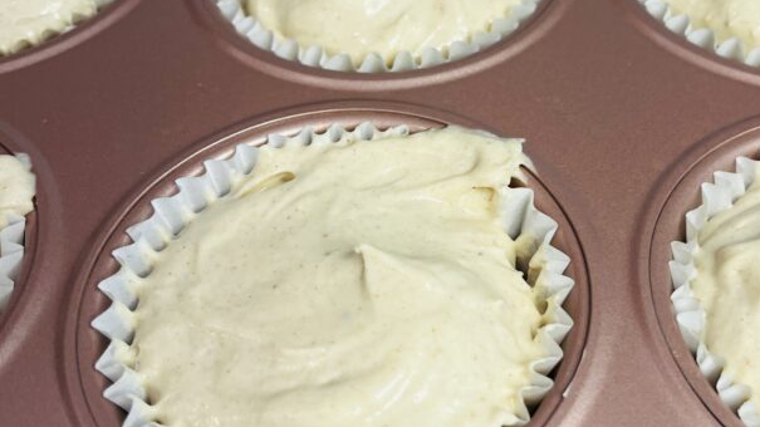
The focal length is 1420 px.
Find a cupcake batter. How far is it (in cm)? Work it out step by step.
Position in the image: (343, 315)
Opposite edges: (151, 412), (505, 235)
Span in the image = √((505 - 151)² + (412 - 235)²) = 396 px
Actual span ≈ 6.0 cm
Distance from the camera = focal length × actual span / span in the image = 1420 × 6.0 / 396 = 21.5 cm
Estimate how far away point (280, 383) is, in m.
0.208
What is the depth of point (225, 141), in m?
0.240
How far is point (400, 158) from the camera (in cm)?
23.6
